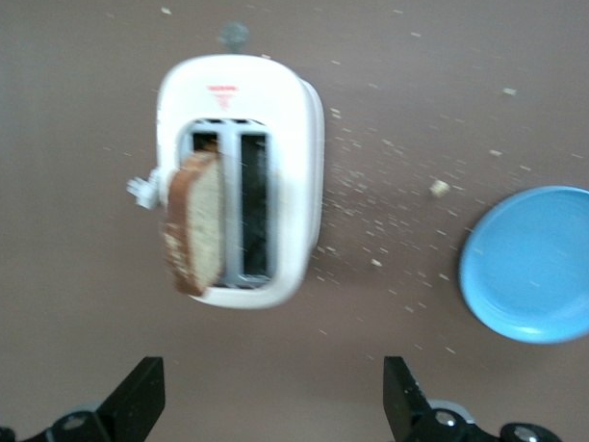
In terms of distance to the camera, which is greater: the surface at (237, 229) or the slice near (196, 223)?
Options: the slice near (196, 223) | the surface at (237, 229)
the surface at (237, 229)
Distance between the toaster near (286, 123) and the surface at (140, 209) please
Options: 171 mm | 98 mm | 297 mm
297 mm
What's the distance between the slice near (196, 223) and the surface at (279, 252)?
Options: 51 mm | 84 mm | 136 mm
84 mm
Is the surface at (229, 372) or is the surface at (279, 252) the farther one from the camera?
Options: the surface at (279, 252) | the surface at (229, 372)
the surface at (229, 372)
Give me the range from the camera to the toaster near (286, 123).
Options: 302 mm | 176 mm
302 mm
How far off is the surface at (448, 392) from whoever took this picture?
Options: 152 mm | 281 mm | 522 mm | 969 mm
522 mm
